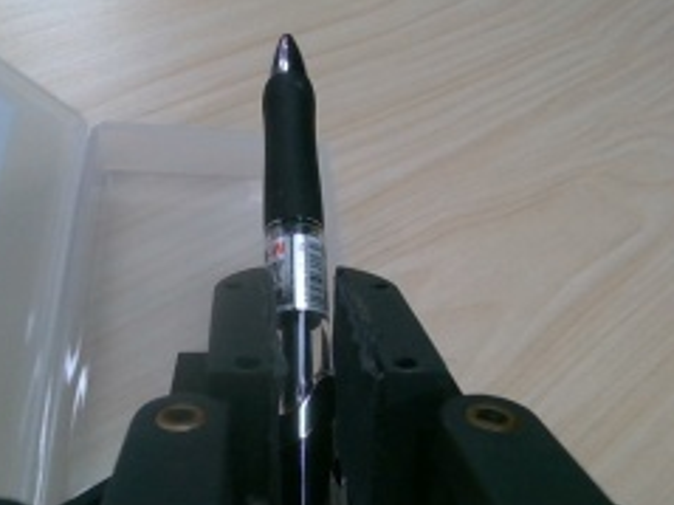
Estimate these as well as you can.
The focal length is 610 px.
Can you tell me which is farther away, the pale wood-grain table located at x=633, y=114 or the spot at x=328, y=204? The pale wood-grain table located at x=633, y=114 is the farther one.
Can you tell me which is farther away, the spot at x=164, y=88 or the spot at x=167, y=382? The spot at x=164, y=88 is the farther one.
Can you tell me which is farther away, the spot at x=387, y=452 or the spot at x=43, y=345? The spot at x=43, y=345 is the farther one.
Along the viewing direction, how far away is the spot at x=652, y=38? I'd say 30.5cm.
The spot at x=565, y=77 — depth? The spot at x=565, y=77 sits about 27.2cm away.
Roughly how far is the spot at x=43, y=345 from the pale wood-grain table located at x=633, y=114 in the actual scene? About 24.0cm, straight-line.
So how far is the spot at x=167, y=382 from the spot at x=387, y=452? About 9.3cm apart.
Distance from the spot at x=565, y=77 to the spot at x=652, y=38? 6.3cm or so.
